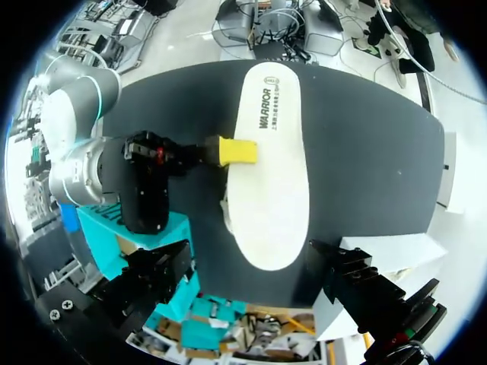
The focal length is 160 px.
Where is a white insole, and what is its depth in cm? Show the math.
Pixel: (268, 190)
Edge pixels: (230, 166), (305, 166)
Span in the image = 305 - 230 = 75 px
Physical span ~ 7.6 cm
Distance from the camera = focal length * physical span / span in the image = 160 * 7.6 / 75 = 16.2 cm
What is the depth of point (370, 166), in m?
0.279
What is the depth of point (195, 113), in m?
0.318
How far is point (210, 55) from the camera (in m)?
0.893
